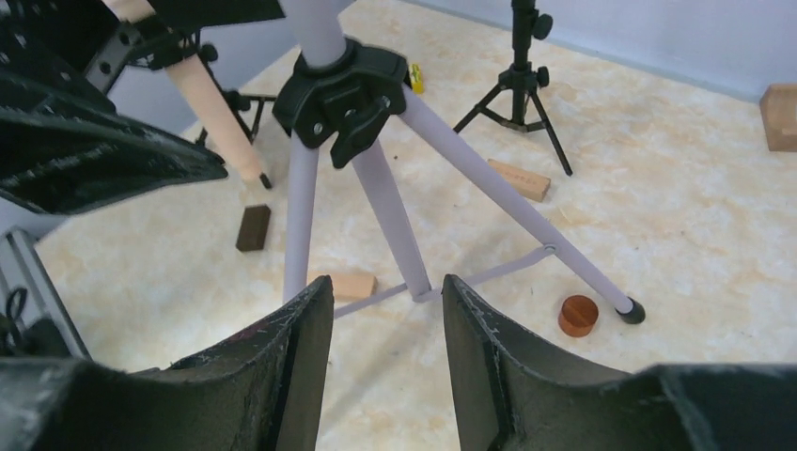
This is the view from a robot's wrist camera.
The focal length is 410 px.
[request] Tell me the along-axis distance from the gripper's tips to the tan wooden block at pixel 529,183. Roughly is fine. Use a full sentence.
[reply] The tan wooden block at pixel 529,183 lies ahead of the gripper tips, along the gripper axis, by 242 millimetres.
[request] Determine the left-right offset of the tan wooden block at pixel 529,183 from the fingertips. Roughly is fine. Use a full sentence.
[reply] The lateral move that lines the hand up with the tan wooden block at pixel 529,183 is 147 millimetres to the right.
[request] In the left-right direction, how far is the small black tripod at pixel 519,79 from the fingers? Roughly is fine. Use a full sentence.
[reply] The horizontal offset in the image from the tool tip to the small black tripod at pixel 519,79 is 132 millimetres to the right.
